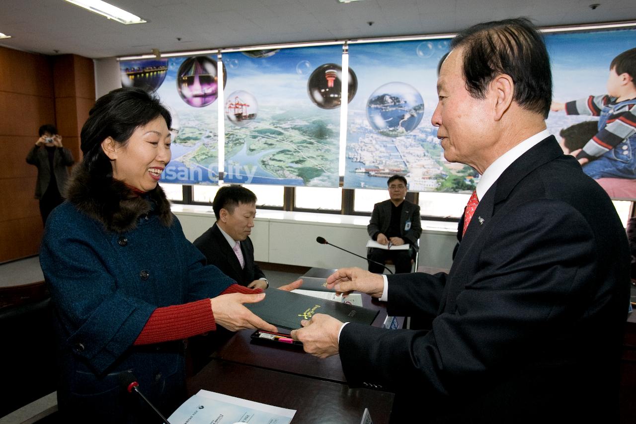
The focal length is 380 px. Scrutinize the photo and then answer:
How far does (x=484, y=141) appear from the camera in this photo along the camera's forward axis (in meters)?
0.97

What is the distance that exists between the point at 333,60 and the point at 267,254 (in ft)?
9.09

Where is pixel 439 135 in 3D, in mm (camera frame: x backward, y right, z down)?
(-1126, 363, -227)

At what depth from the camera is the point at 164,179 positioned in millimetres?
5859

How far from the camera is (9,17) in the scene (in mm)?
4117

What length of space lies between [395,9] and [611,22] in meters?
2.41

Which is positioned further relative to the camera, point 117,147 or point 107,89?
point 107,89

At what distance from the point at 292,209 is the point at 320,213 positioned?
448 millimetres

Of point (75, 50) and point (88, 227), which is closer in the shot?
point (88, 227)

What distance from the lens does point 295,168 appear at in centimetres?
526

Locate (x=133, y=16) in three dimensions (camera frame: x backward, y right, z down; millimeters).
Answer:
(-4211, -2055, -2180)

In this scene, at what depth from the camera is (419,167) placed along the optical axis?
4.82 m

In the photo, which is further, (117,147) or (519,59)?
(117,147)

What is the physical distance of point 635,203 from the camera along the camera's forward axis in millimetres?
4484

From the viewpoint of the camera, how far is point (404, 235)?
176 inches

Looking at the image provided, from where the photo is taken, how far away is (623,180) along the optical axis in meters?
4.21

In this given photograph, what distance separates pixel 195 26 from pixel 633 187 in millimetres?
5308

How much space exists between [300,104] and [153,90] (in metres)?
3.78

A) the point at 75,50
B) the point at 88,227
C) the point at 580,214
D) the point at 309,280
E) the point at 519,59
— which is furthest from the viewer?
the point at 75,50

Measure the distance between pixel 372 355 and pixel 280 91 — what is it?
4.76 meters

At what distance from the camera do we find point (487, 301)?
78 centimetres

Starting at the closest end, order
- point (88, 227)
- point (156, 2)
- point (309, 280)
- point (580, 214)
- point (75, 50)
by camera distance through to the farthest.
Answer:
1. point (580, 214)
2. point (88, 227)
3. point (309, 280)
4. point (156, 2)
5. point (75, 50)

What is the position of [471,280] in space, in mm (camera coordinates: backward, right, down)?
(-864, 351, 156)
